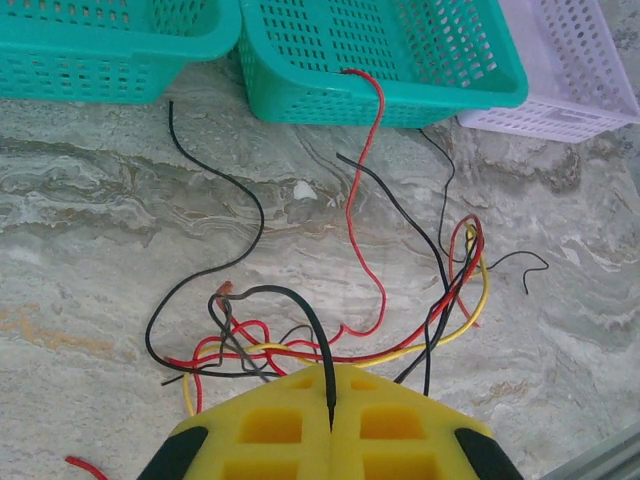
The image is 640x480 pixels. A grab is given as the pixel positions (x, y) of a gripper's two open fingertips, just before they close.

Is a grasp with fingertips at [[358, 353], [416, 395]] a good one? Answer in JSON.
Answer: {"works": false, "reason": "slips"}

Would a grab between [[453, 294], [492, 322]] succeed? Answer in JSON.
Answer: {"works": false, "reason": "misses"}

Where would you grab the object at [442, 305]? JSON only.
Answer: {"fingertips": [[425, 265], [461, 298]]}

